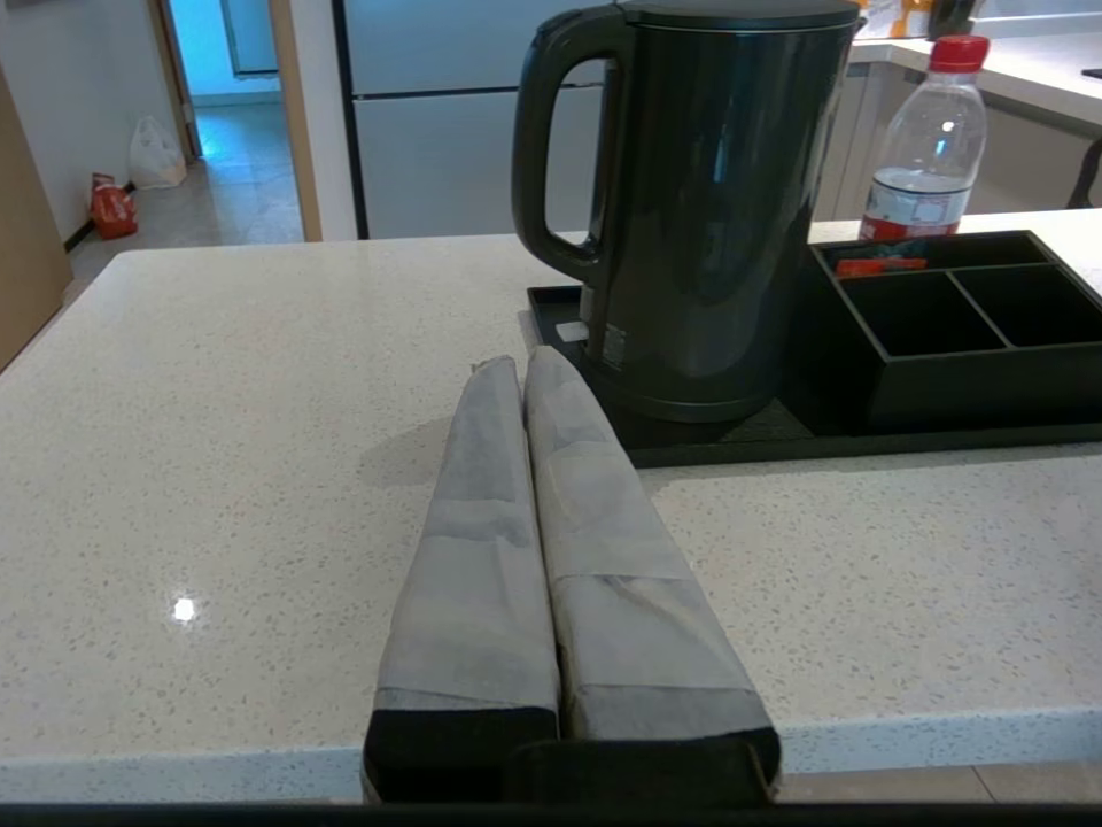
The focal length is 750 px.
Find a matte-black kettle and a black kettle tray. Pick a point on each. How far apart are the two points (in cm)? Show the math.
Matte-black kettle: at (723, 67), depth ≈ 38.7 cm
Black kettle tray: at (796, 429), depth ≈ 50.0 cm
Offset in the image plane ≈ 20.8 cm
Depth offset = 50.0 - 38.7 = 11.3 cm
Distance = sqrt(offset in the image plane^2 + depth offset^2) = sqrt(20.8^2 + 11.3^2) = 23.7 cm
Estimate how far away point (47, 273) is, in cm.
283.8
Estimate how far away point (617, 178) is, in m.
0.46
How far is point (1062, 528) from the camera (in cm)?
41.7
